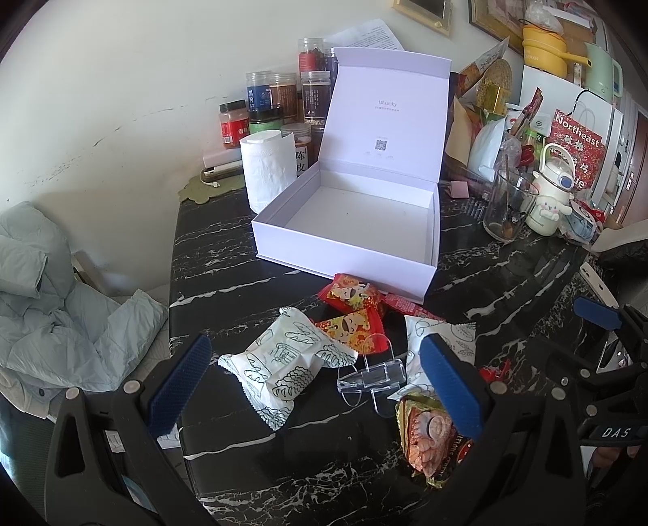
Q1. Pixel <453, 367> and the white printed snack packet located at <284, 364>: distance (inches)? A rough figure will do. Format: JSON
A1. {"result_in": 5}

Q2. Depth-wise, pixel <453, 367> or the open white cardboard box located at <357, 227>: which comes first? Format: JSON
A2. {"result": "pixel <453, 367>"}

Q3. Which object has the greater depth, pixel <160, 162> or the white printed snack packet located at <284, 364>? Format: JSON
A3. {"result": "pixel <160, 162>"}

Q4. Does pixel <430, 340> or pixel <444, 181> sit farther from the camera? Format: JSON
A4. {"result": "pixel <444, 181>"}

